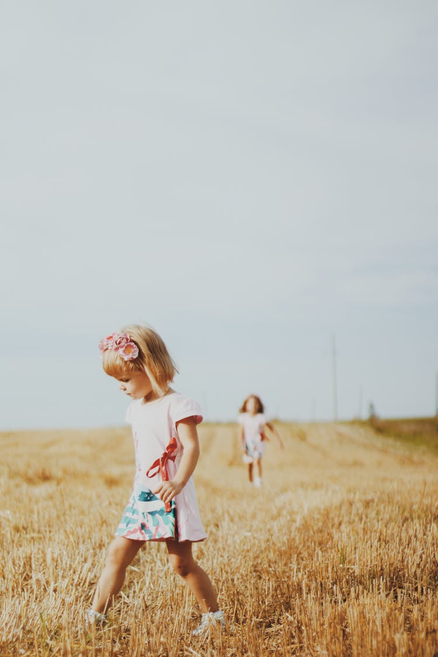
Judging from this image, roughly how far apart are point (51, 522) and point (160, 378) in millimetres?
2717

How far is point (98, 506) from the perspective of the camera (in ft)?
20.8

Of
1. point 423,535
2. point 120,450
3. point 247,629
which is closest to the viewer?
point 247,629

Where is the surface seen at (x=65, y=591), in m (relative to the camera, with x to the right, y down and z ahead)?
(-0.97, 1.67, 3.93)

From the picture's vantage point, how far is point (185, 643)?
3.29 m

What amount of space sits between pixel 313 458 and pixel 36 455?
38.9ft

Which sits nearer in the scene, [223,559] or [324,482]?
[223,559]

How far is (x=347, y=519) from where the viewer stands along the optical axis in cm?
577

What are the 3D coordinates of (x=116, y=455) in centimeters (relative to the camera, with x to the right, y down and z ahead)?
(-275, 340, 1659)

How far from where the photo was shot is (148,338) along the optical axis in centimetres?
372

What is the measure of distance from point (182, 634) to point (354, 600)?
95cm

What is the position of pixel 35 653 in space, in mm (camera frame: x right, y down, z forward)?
(-867, 1540, 2928)

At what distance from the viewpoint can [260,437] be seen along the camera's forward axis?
12.7 m

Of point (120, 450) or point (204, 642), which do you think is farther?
point (120, 450)

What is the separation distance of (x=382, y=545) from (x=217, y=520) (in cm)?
222

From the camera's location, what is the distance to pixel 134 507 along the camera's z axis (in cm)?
361

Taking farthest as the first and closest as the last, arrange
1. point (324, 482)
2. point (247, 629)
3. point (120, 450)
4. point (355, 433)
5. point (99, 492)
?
point (355, 433) → point (120, 450) → point (324, 482) → point (99, 492) → point (247, 629)

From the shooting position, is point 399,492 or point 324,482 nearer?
point 399,492

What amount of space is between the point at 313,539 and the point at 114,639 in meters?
2.12

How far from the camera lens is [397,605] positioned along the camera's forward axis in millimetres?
3291

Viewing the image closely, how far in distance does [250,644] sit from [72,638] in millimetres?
911

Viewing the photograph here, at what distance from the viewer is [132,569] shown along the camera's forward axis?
15.3 ft

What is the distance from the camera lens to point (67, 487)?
831cm
